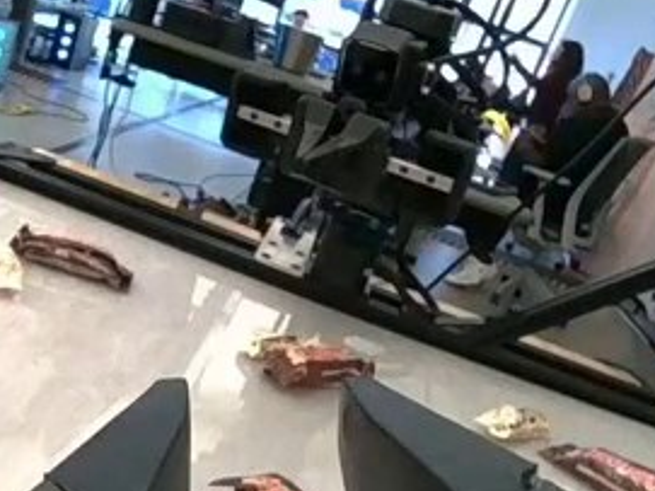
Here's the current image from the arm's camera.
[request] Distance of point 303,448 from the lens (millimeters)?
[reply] 474 mm
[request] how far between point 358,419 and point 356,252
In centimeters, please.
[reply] 65.3 cm
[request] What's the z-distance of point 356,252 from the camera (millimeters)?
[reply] 750 mm
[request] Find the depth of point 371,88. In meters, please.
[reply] 0.587 m
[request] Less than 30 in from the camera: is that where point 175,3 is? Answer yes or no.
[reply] no
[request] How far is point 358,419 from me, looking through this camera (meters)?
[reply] 0.098 m
